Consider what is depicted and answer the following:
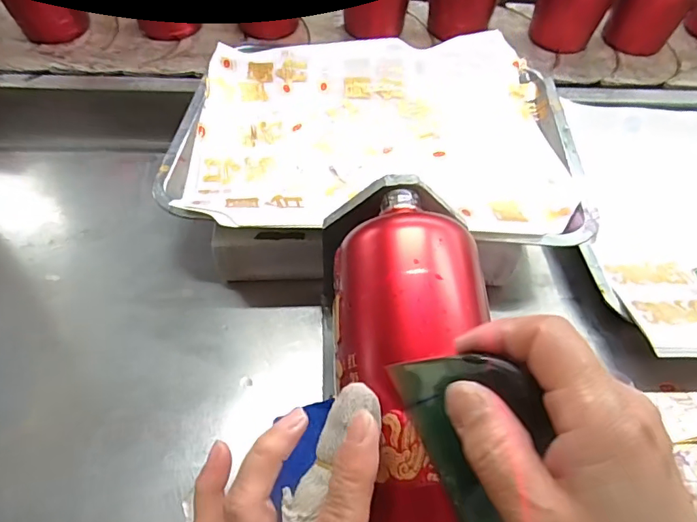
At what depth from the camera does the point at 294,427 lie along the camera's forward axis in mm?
224

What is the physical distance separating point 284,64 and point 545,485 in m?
0.468

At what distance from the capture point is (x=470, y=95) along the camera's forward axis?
0.510 meters

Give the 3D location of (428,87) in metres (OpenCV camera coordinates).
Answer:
(0.084, -0.181, 0.512)

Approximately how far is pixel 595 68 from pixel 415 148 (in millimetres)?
305

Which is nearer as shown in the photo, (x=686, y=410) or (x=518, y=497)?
(x=518, y=497)

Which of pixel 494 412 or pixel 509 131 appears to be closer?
pixel 494 412

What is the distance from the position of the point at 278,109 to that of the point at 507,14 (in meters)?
0.384

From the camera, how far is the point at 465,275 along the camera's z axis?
10.56 inches

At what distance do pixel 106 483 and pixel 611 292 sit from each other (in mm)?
387

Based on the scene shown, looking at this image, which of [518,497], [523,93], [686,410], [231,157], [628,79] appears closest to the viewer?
[518,497]

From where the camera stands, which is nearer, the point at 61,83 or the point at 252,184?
the point at 252,184

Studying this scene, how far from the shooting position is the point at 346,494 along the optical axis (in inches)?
7.49

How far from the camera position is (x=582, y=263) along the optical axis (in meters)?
0.410

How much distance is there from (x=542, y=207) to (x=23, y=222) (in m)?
0.589

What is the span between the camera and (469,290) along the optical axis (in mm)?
266

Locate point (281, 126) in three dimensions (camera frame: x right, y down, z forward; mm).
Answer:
(-62, -126, 460)

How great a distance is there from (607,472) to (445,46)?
47.9 centimetres

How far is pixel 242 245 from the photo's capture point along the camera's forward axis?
37.7cm

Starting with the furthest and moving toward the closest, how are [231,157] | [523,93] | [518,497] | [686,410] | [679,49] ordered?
[679,49] > [523,93] > [231,157] > [686,410] > [518,497]

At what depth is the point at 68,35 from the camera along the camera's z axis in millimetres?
591

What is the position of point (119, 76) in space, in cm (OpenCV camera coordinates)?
(-24.5, -19.7, 52.7)

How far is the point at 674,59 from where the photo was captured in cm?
61.7
